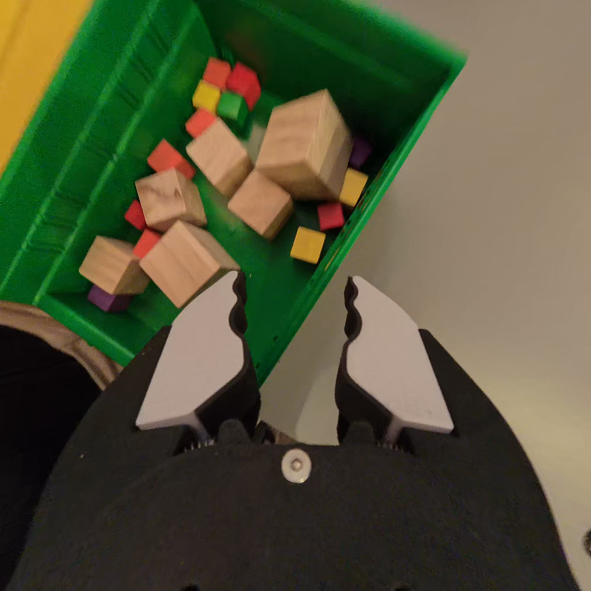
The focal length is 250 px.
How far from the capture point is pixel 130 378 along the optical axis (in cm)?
7.1

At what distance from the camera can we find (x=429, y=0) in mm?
225

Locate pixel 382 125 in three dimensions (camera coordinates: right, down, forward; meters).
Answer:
(0.068, -0.133, 0.194)

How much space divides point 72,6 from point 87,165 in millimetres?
168

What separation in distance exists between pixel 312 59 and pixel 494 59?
0.572 feet

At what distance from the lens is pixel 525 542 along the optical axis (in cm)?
4.3

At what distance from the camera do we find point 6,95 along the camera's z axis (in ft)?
0.690

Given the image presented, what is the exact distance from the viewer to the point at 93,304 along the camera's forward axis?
9.28 inches

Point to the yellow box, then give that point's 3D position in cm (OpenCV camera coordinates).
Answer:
[29, 64], at (-23.1, -20.1, 21.5)

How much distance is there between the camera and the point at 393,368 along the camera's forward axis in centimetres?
7.5

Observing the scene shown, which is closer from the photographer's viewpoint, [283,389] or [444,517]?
[444,517]

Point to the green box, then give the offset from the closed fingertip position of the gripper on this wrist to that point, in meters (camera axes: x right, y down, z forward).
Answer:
(112, 128), offset (-0.142, -0.119, 0.048)

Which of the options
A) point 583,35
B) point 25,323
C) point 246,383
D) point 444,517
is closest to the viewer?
point 444,517

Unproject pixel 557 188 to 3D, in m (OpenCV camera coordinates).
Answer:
(0.230, -0.094, 0.218)

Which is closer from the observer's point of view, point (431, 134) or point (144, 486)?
point (144, 486)

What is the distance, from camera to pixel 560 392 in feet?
0.730

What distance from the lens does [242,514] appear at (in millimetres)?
43

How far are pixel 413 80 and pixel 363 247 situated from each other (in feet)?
0.397

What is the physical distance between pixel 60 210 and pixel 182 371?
20.9cm
